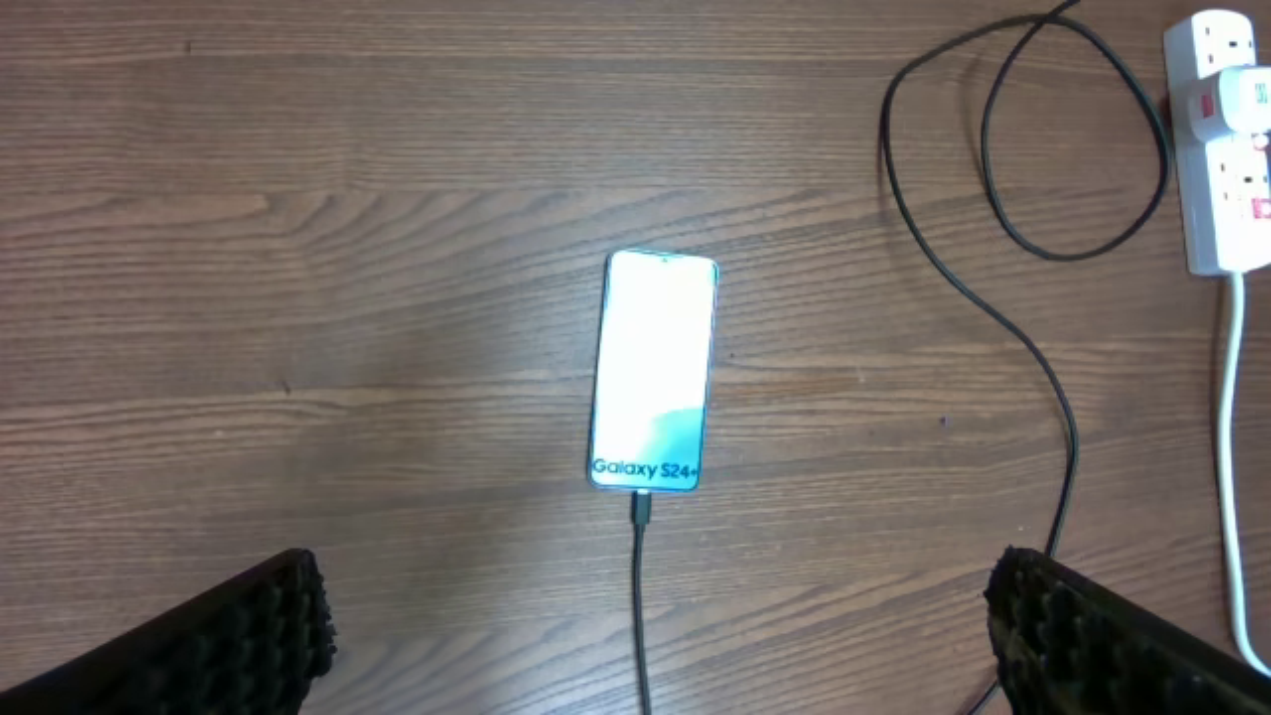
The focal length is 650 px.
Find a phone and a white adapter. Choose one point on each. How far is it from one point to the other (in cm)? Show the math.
Phone: pixel (660, 285), depth ≈ 43.5 cm
White adapter: pixel (1220, 102), depth ≈ 47.8 cm
Gap across the image ≈ 44.3 cm
Depth gap = 47.8 - 43.5 = 4.3 cm
Straight-line distance = √(gap across the image² + depth gap²) = √(44.3² + 4.3²) = 44.5 cm
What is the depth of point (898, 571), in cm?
47.0
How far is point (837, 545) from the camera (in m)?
0.46
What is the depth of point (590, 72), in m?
0.44
